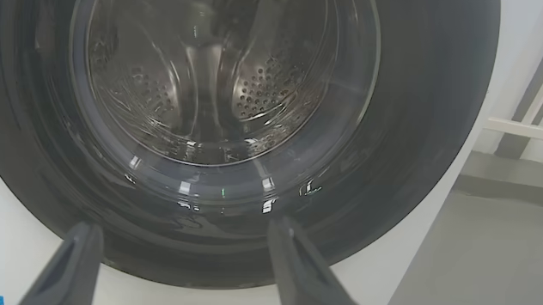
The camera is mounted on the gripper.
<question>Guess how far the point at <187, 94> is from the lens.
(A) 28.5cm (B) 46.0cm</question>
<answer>(B) 46.0cm</answer>
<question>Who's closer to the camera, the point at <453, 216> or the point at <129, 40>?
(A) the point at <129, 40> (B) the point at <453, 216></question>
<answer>(A) the point at <129, 40></answer>
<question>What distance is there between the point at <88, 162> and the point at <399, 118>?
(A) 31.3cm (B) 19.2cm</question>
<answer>(A) 31.3cm</answer>
